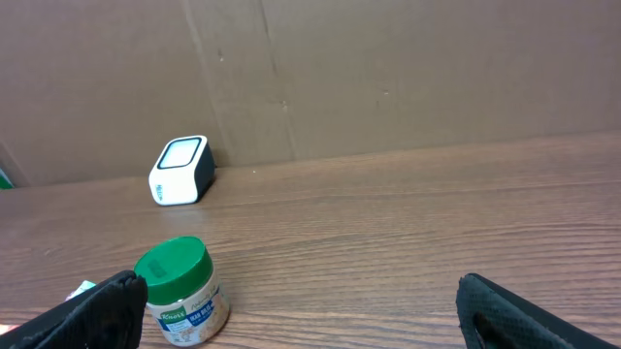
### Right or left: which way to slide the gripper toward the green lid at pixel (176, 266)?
left

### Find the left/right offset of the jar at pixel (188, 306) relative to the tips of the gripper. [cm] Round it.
left: 11 cm

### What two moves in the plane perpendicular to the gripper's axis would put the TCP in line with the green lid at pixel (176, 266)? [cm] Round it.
left: 12 cm, down: 12 cm

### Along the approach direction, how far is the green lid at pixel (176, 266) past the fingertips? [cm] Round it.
15 cm

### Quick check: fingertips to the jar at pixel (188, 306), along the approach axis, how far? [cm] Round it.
13 cm

